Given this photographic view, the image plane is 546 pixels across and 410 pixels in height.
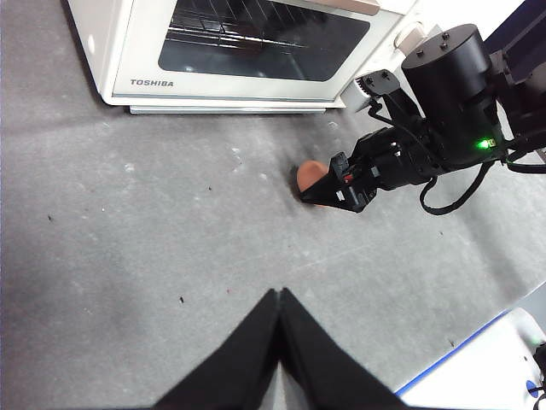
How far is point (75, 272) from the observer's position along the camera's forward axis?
0.985 feet

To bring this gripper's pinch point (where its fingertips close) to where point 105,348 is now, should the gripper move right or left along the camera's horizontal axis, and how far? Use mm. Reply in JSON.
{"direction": "left", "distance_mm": 128}

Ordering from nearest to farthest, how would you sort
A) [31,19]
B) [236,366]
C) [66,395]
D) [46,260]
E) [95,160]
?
[236,366]
[66,395]
[46,260]
[95,160]
[31,19]

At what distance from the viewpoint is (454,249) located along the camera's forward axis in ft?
1.82

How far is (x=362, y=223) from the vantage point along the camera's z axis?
490mm

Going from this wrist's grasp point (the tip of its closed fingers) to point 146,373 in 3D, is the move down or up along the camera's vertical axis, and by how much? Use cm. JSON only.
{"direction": "down", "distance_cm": 9.5}

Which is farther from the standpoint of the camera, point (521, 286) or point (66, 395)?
point (521, 286)

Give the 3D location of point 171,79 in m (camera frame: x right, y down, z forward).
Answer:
(-0.104, -0.121, 0.374)

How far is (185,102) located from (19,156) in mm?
160

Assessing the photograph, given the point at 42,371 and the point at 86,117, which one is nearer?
the point at 42,371

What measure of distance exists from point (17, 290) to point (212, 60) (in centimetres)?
25.3

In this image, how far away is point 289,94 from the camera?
48.1 centimetres

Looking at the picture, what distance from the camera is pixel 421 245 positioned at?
1.725 ft

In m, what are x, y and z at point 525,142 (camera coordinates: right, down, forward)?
(0.194, -0.050, 0.308)

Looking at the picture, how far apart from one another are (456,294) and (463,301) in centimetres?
1.3

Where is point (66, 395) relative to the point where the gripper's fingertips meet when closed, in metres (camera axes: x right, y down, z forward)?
(-0.143, 0.097, 0.136)

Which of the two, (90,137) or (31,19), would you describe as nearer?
(90,137)

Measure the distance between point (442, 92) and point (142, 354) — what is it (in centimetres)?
31.2

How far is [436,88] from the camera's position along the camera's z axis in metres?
0.32

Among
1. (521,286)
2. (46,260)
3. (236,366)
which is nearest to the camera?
(236,366)

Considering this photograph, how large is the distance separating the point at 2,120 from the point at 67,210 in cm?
10.1

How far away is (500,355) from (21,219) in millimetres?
535

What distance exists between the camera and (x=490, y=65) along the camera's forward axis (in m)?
0.31

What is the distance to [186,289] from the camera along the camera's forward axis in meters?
0.34

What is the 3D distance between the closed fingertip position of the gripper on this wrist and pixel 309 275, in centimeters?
29.1

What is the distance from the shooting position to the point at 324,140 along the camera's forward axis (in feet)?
1.78

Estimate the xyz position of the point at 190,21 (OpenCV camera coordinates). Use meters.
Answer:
(-0.074, -0.152, 0.323)
